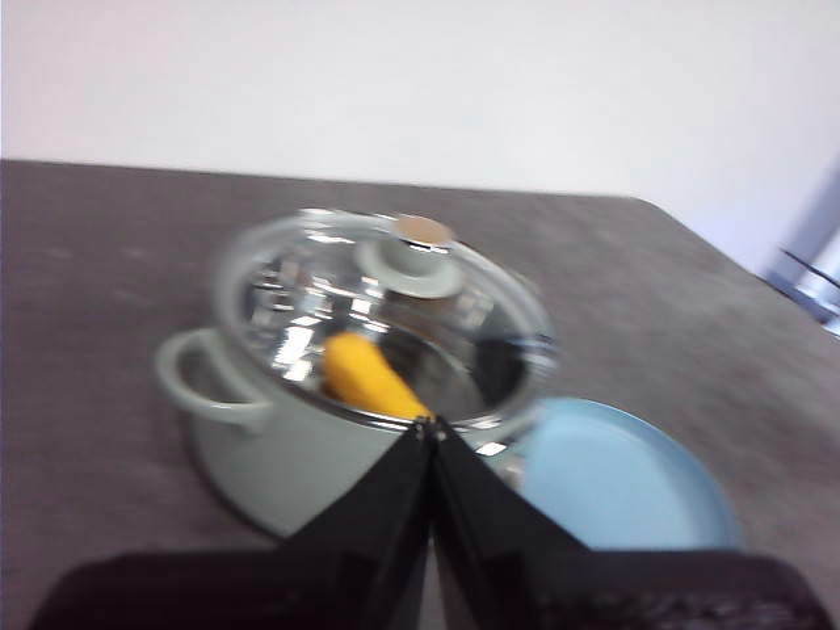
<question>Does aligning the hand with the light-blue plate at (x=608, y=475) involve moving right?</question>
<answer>Yes</answer>
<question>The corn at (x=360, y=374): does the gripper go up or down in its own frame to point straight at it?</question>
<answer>It's down in the gripper's frame.</answer>
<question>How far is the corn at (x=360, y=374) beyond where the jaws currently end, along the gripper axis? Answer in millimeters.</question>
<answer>264 mm more.</answer>
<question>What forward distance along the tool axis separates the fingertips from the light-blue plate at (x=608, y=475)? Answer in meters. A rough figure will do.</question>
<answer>Around 0.33 m forward.</answer>
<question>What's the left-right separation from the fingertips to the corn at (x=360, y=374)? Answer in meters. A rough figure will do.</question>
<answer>Maybe 0.05 m left.</answer>
